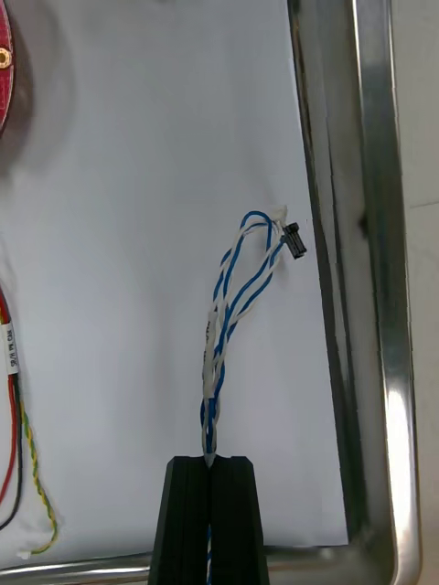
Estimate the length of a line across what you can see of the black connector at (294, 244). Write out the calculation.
Real size: about 1.4 cm
Endpoints: (288, 225), (299, 257)
Apparent size = sqrt((299 - 288)^2 + (257 - 225)^2) = 34 px
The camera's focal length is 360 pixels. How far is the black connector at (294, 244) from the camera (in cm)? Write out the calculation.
Distance = focal length * real size / apparent size = 360 * 1.4 / 34 = 14.8 cm
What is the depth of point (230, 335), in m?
0.156
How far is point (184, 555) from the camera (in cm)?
7.3
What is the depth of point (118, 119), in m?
0.140
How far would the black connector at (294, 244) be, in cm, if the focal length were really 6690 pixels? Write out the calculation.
Distance = focal length * real size / apparent size = 6690 * 1.4 / 34 = 275.5 cm
